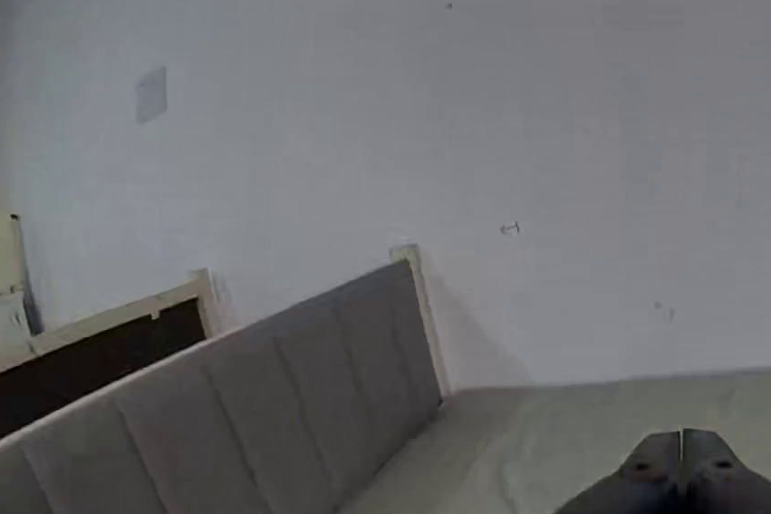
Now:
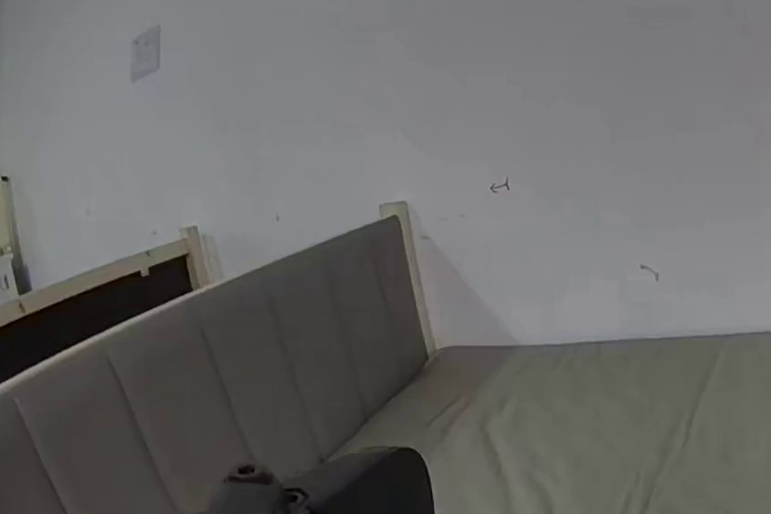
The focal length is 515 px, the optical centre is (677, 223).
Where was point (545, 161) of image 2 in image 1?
[555, 201]
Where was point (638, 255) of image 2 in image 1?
[652, 292]
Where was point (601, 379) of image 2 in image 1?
[618, 420]
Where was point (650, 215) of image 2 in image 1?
[662, 252]
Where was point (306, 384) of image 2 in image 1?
[320, 432]
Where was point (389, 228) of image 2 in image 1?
[399, 272]
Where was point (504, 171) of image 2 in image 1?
[514, 212]
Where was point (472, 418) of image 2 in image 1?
[489, 462]
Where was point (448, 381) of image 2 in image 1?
[464, 424]
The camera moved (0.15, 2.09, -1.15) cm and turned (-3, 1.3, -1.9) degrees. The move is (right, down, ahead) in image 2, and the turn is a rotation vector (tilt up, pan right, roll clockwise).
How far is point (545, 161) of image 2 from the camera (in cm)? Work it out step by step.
Same point in image 1: (555, 201)
Lens distortion: small
With the camera's turn undone = (555, 201) rotated by (3, -1.3, 1.9) degrees = (543, 169)
Shift in y = 169 - 161 = 8 px, too small to triangulate
Estimated depth ≈ 113.5 cm
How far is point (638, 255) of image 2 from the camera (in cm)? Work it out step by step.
Same point in image 1: (652, 292)
Lens distortion: small
With the camera's turn undone = (652, 292) rotated by (3, -1.3, 1.9) degrees = (639, 264)
Shift in y = 264 - 255 = 9 px, too small to triangulate
Estimated depth ≈ 117.3 cm
